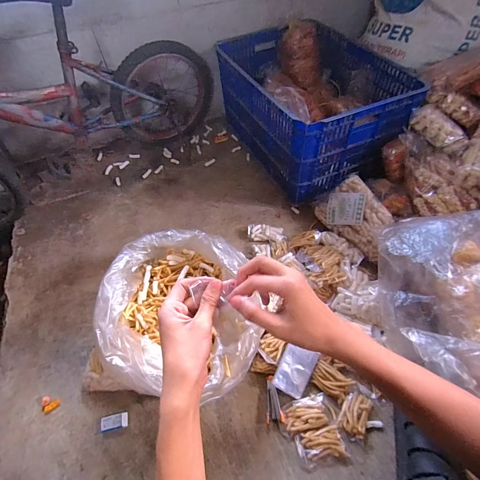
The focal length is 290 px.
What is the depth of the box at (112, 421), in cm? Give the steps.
Opposite edges: (99, 425), (128, 418)
Actual size ≈ 6.3 cm
Size in pixels = √((128 − 99)² + (425 − 418)²) = 30 px
Depth = focal length × actual size ÷ size in pixels = 290 × 6.3 ÷ 30 = 60.9 cm
